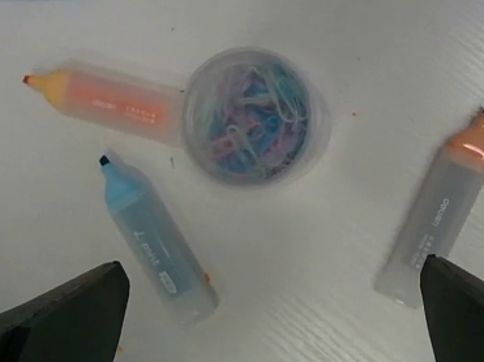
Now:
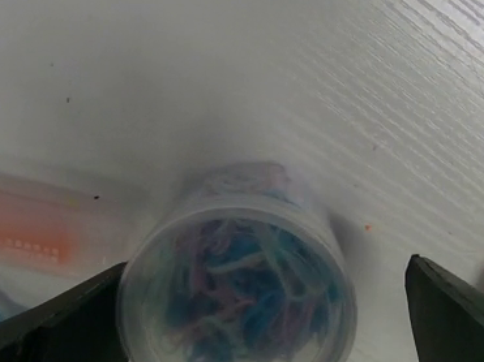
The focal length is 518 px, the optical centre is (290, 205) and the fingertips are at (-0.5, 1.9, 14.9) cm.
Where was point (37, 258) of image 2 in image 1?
[142, 120]
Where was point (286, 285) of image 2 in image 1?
[282, 114]
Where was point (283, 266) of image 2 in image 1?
[281, 102]
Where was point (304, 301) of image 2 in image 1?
[292, 123]
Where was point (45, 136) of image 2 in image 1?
[156, 50]
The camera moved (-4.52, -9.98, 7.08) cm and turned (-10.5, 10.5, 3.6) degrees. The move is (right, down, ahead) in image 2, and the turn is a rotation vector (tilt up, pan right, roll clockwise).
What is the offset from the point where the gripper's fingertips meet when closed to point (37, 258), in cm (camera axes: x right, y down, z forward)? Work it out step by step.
Match in image 1: (142, 120)
Lens distortion: small
Corrected for the turn = (142, 120) rotated by (10.5, -10.5, -3.6) degrees = (12, 21)
Disparity in y = 21 - 258 = -237 px
Pixels from centre = 21 - 205 = -184 px
Depth = (focal length * move down - pixels from centre * move ahead) / disparity = (518 * (-9.98) - (-184) * 7.08) / (-237) = (-5169.64 - (-1302.72)) / (-237) = -3866.92 / (-237) = 16.3 cm
Right of the camera = (x - centre x) * depth / focal length = (37 - 290) * 16.3 / 518 = -8.0 cm
Down from the camera = (y - centre y) * depth / focal length = (258 - 205) * 16.3 / 518 = 1.7 cm
From the fingertips = (right, down, depth) - fingertips = (-8.0, 1.7, 16.3) - (-0.5, 1.9, 14.9) = (-7.5, -0.2, 1.4) cm
Would closing now pinch that exact spot? no
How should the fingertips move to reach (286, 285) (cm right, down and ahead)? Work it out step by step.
Match in image 1: (282, 114)
Lens distortion: small
Corrected for the turn = (282, 114) rotated by (10.5, -10.5, -3.6) degrees = (173, 12)
Disparity in y = 12 - 285 = -273 px
Pixels from centre = 12 - 205 = -193 px
Depth = (focal length * move down - pixels from centre * move ahead) / disparity = (518 * (-9.98) - (-193) * 7.08) / (-273) = (-5169.64 - (-1366.44)) / (-273) = -3803.2 / (-273) = 13.9 cm
Right of the camera = (x - centre x) * depth / focal length = (286 - 290) * 13.9 / 518 = -0.1 cm
Down from the camera = (y - centre y) * depth / focal length = (285 - 205) * 13.9 / 518 = 2.1 cm
From the fingertips = (right, down, depth) - fingertips = (-0.1, 2.1, 13.9) - (-0.5, 1.9, 14.9) = (0.4, 0.2, -1.0) cm
Would closing now pinch that exact spot? yes
